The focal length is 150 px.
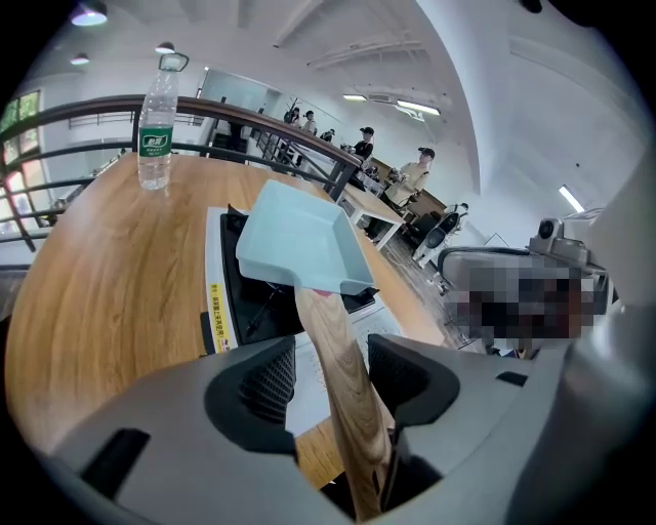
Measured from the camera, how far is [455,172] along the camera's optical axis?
2.835 m

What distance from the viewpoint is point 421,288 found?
96.75 inches

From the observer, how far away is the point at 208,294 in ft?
0.441

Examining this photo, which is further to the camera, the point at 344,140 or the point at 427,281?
the point at 344,140

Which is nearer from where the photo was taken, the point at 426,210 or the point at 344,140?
the point at 426,210

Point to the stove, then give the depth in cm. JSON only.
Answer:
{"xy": [220, 309], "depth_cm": 13.2}

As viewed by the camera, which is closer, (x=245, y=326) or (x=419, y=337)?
(x=245, y=326)

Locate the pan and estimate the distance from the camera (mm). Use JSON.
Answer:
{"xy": [302, 247], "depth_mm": 218}

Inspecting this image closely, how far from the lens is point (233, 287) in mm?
153

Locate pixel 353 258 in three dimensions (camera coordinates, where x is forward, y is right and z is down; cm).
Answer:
(23.5, 3.7, -0.3)

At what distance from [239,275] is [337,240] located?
0.564 ft

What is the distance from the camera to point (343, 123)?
472.5 centimetres

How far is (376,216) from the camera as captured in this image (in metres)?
1.308

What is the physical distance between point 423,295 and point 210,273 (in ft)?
9.325

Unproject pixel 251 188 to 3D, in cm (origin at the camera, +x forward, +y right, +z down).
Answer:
(48.6, -27.3, -25.9)

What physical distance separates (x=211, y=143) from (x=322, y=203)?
19.400 ft

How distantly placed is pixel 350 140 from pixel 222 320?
653.6cm

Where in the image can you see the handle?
(338, 360)

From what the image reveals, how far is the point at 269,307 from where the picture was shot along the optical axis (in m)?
0.159

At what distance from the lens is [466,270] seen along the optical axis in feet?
0.294
